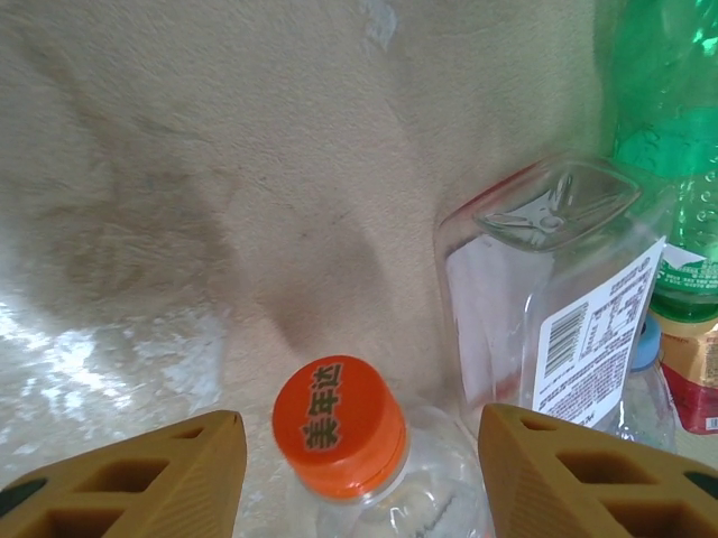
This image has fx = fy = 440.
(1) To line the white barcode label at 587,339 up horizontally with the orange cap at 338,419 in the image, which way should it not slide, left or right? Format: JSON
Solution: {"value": "right"}
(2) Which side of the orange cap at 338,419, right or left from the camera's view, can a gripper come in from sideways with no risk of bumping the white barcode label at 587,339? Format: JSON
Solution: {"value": "left"}
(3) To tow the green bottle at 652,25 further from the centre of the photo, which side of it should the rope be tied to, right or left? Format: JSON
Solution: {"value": "right"}
